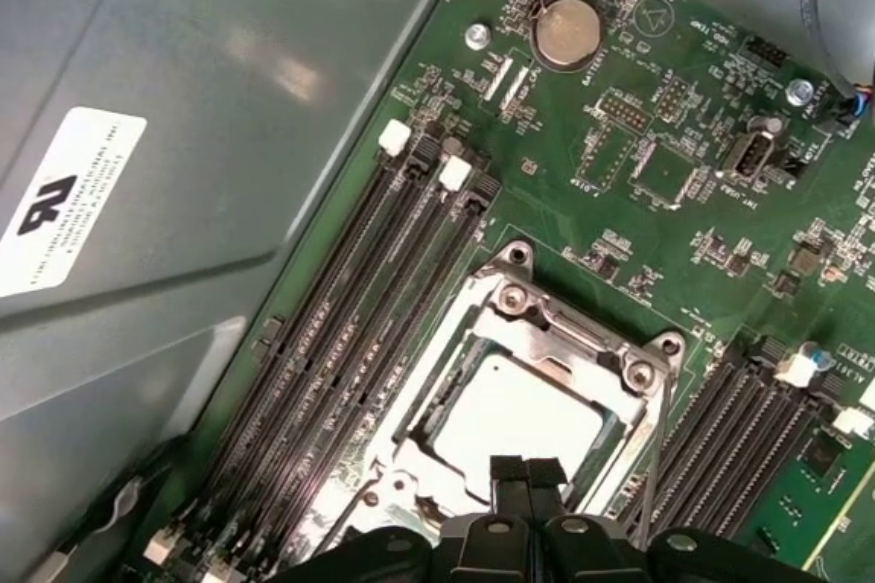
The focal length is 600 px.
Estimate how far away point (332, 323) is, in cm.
19.1
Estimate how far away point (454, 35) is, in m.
0.189
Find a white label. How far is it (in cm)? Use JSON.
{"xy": [93, 142], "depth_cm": 8.3}
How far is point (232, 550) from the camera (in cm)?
19.2
